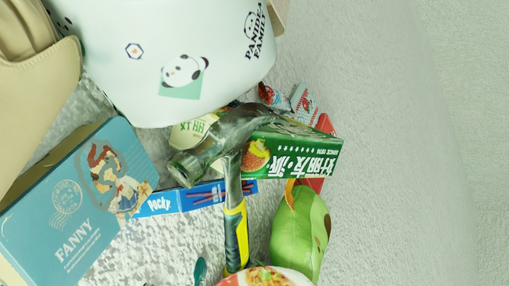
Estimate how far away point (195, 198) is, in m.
0.544
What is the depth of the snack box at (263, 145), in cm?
64.9
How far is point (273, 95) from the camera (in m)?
0.831
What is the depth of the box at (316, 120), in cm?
92.2
